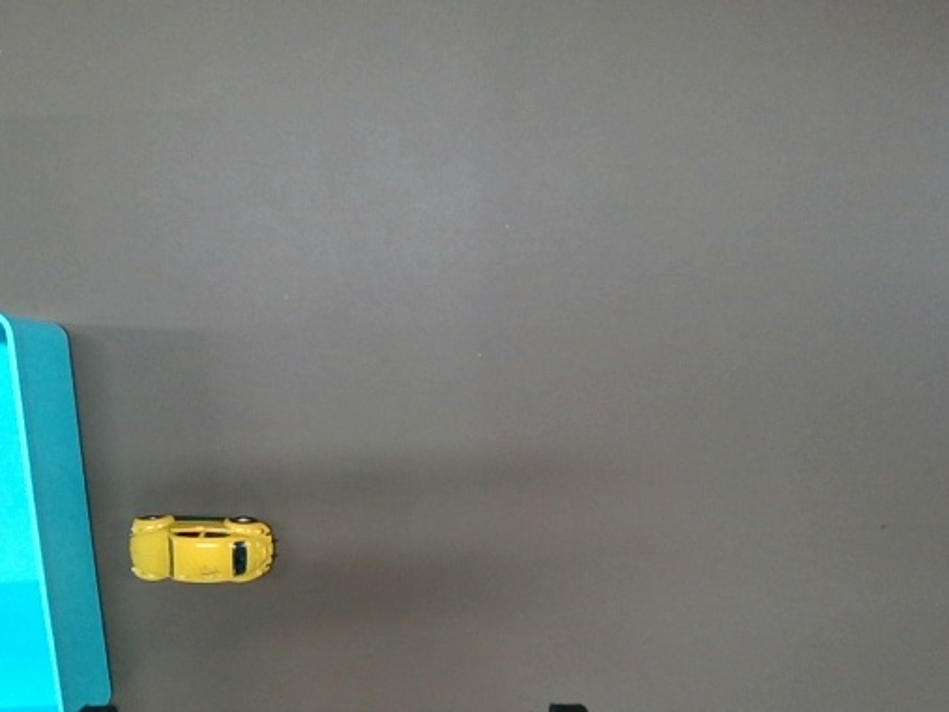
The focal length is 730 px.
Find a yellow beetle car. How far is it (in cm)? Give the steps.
Location: (182, 548)
Edge pixels: (131, 548), (274, 552)
Span in the image = √((274 - 131)² + (552 - 548)²) = 143 px
Actual span ≈ 10.4 cm
Distance = focal length × actual span / span in the image = 730 × 10.4 / 143 = 53.1 cm
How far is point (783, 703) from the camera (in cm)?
58.6
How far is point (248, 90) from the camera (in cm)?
49.8
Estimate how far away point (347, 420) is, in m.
0.540
